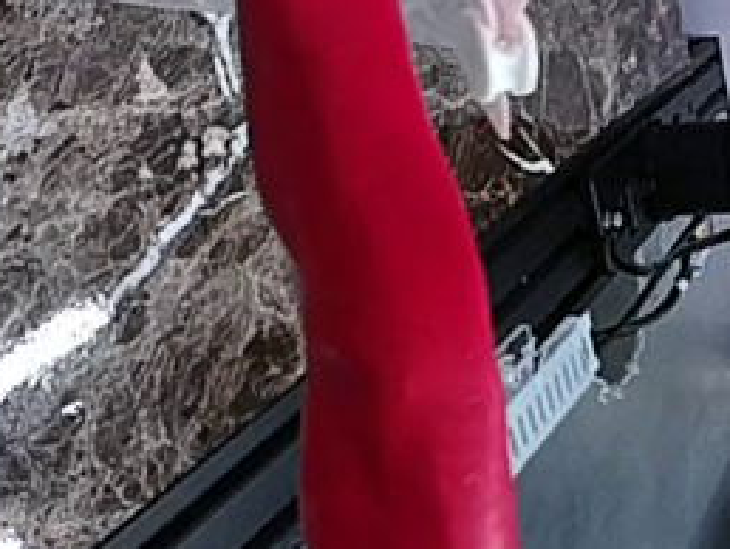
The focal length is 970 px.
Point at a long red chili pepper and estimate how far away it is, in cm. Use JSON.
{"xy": [406, 451], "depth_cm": 8.3}
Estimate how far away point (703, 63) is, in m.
0.759
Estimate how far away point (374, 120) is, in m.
0.089
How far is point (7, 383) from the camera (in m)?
0.264
